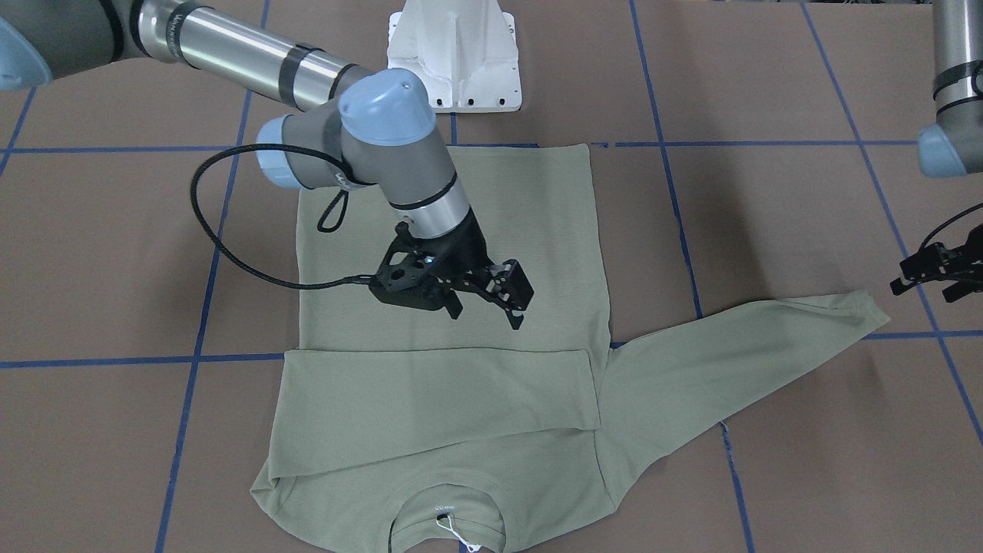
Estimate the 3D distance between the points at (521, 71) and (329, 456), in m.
0.80
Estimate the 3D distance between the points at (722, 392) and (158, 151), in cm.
105.7
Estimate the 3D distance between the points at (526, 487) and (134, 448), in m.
0.56
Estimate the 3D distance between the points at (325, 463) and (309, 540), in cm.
9.8
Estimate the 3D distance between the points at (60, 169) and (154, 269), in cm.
28.2
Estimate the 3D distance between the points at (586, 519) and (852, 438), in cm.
43.4
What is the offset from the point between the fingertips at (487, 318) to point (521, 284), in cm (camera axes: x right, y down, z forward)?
3.9, -4.4, -8.5
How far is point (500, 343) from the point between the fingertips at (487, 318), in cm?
16.8
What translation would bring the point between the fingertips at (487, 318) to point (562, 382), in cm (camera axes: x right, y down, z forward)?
11.4, 10.8, 13.2
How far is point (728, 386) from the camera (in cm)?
82.4
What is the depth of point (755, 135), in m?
1.04
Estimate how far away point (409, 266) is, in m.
0.53
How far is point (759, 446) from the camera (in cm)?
78.8
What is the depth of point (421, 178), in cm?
48.8
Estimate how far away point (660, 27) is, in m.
1.16
